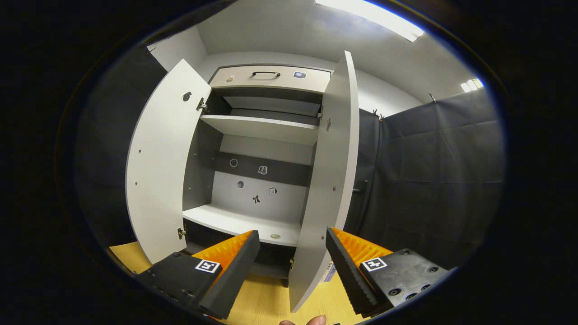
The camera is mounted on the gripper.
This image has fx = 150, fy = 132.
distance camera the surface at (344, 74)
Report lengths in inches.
~9.4 inches.
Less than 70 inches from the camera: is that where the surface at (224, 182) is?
Yep.
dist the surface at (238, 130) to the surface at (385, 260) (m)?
~0.693 metres.
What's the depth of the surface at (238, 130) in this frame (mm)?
~627 millimetres.
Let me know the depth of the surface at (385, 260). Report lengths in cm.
~5.6 centimetres.
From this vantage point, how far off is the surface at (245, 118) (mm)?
~480 millimetres.
